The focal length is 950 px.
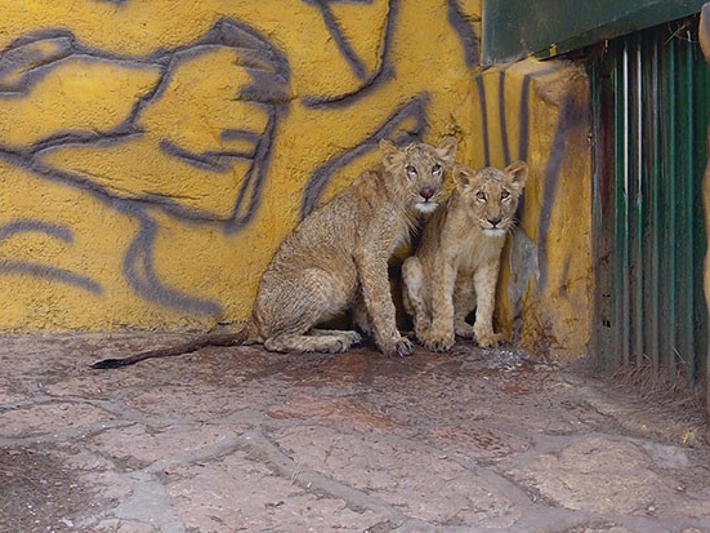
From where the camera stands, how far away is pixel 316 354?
5.79 metres

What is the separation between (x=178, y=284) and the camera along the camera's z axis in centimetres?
612

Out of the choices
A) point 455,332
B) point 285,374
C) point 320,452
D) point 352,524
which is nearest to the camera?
point 352,524

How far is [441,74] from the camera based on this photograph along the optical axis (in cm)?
647

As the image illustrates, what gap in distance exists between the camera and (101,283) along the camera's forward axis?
5995 mm

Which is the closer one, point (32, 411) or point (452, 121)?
point (32, 411)

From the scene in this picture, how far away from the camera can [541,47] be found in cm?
556

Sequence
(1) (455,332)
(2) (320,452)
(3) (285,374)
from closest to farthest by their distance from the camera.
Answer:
(2) (320,452) < (3) (285,374) < (1) (455,332)

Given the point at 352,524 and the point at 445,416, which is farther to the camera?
the point at 445,416

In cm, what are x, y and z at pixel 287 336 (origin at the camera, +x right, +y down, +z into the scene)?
(-41, 43, 587)

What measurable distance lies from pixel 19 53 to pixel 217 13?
47.9 inches

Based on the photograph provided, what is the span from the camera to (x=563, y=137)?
212 inches

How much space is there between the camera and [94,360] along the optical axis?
547 cm

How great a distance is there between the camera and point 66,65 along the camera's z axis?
586cm

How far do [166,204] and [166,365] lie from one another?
1.21 metres

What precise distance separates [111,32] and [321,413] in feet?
9.52

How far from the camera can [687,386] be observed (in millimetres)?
4464

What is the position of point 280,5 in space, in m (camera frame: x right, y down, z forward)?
(-0.48, -1.68, 6.15)

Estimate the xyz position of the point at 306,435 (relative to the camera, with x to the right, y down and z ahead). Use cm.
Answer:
(-21, 72, 408)

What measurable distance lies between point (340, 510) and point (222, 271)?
3089mm

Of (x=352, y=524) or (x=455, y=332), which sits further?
(x=455, y=332)

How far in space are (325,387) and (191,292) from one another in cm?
155

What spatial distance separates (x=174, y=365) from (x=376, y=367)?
114cm
